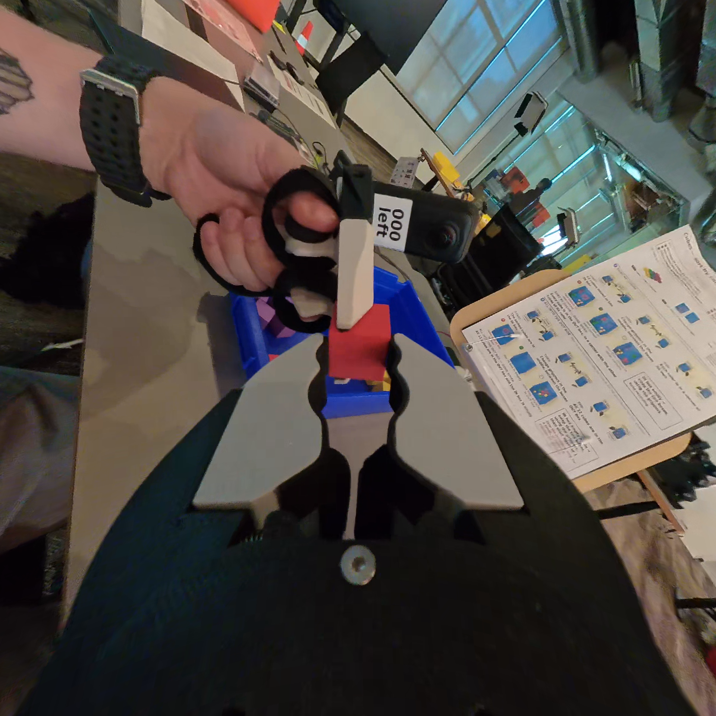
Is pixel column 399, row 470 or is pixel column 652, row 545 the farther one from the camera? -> pixel column 652, row 545
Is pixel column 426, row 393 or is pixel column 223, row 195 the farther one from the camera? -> pixel column 223, row 195
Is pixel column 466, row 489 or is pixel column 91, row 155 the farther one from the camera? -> pixel column 91, row 155
